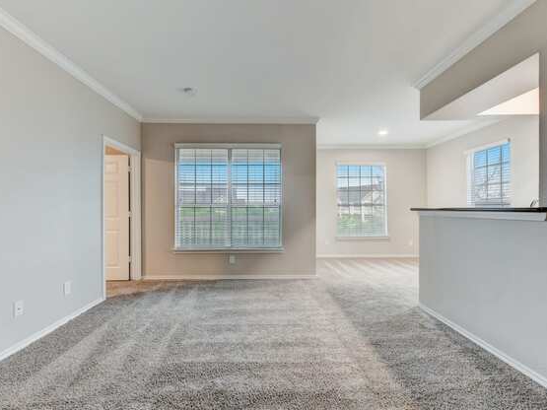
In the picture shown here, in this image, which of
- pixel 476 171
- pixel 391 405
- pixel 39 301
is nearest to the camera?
pixel 391 405

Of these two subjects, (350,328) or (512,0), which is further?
(350,328)

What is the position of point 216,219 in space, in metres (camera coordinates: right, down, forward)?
(-0.93, 0.23, 5.11)

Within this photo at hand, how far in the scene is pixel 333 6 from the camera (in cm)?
228

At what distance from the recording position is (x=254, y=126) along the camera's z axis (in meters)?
5.14

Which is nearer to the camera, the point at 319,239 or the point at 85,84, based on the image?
the point at 85,84

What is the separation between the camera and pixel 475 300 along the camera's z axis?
2724mm

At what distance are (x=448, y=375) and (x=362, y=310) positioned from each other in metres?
1.35

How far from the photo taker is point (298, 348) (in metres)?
2.57

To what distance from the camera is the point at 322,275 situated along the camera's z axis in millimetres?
5406

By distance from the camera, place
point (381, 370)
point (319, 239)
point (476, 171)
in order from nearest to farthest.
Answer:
1. point (381, 370)
2. point (476, 171)
3. point (319, 239)

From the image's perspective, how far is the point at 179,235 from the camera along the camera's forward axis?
16.6ft

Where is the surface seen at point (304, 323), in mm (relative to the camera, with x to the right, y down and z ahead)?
(298, 1168, 3111)

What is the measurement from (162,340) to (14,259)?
4.38 ft

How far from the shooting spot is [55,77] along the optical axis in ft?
9.75

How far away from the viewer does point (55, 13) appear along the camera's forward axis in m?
2.32

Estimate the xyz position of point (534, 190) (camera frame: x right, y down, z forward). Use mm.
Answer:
(3672, -200, 4512)

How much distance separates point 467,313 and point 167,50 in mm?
3588

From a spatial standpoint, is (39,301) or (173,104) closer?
(39,301)

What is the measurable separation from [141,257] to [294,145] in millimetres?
3046

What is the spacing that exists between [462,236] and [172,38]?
3.11 meters

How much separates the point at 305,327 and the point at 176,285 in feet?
7.83

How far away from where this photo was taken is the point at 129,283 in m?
4.76
